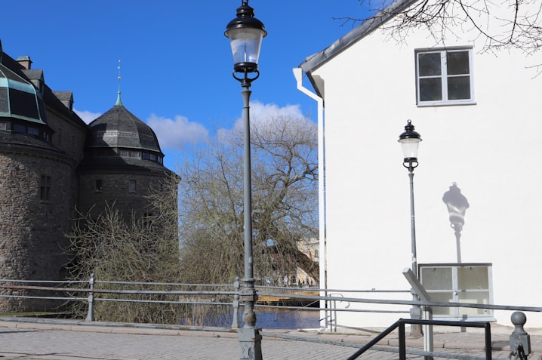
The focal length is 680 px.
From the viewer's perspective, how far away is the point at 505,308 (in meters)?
4.88

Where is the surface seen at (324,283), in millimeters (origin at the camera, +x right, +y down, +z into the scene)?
(1162, 2225, 14578)

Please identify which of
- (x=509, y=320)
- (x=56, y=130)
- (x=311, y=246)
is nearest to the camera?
(x=509, y=320)

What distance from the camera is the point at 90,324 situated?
10463 millimetres

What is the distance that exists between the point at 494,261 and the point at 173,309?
1097 cm

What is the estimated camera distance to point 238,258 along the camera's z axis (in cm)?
2298

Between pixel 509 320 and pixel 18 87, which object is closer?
pixel 509 320

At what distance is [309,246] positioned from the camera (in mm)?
27203

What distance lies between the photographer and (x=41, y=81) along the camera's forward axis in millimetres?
46839

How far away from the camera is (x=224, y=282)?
22307mm

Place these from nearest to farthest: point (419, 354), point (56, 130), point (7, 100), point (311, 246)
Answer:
point (419, 354) → point (311, 246) → point (7, 100) → point (56, 130)

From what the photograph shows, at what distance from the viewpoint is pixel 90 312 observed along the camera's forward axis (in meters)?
14.4

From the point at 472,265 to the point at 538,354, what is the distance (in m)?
3.72

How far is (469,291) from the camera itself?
1299 cm

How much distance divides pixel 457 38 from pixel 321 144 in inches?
142

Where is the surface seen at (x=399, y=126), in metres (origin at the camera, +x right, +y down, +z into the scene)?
(2.57, -1.07, 13.50)

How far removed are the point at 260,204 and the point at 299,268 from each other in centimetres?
277

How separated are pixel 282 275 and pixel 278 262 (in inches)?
20.9

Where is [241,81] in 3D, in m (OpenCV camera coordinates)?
(-0.34, -1.18, 8.19)

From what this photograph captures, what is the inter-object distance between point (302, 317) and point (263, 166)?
7.16m

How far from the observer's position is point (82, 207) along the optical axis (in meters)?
47.2

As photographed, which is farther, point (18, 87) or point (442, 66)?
point (18, 87)

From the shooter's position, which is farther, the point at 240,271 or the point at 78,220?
the point at 78,220
